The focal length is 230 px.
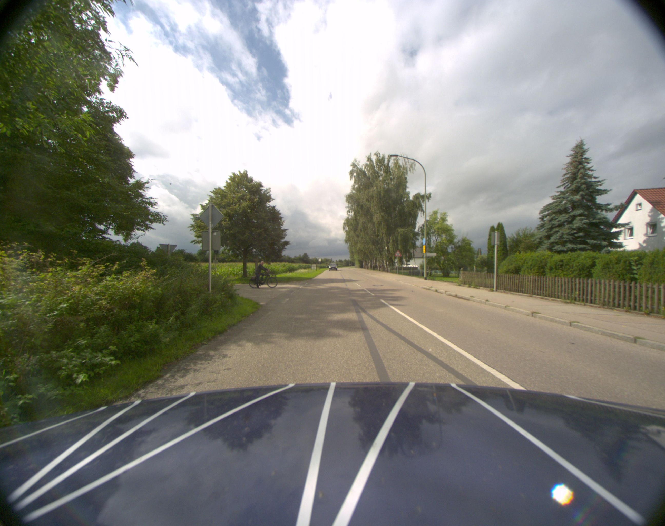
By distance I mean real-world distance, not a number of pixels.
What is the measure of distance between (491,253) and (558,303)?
79.5ft

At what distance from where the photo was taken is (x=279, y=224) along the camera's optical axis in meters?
23.6

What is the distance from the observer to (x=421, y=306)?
29.3ft

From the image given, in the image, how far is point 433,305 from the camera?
30.0ft

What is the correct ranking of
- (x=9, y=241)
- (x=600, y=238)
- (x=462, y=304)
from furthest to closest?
(x=600, y=238)
(x=462, y=304)
(x=9, y=241)

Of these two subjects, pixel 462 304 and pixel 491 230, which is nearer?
pixel 462 304

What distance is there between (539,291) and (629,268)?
237 centimetres

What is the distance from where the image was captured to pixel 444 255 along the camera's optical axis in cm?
3163

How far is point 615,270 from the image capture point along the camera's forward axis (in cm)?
766

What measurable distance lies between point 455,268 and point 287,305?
27.0m

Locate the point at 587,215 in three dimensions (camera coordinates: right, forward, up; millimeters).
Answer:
(21599, 19871, 4262)

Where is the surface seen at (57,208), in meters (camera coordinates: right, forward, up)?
(-8.04, 6.78, 1.65)

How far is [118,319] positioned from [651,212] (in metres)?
36.2

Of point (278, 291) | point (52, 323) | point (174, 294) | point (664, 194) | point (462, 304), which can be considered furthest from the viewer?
point (664, 194)

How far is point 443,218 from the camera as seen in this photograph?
2984cm

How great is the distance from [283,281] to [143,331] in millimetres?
17043

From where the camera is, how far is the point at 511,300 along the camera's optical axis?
942 cm

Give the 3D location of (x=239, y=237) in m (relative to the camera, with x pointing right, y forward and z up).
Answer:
(-7.92, 19.57, 2.31)

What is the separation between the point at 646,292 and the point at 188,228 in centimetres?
2661

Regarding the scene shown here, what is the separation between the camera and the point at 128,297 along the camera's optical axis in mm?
3913

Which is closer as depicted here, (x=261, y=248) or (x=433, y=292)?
(x=433, y=292)

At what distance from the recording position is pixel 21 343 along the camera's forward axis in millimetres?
2827

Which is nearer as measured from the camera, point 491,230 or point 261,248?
point 261,248
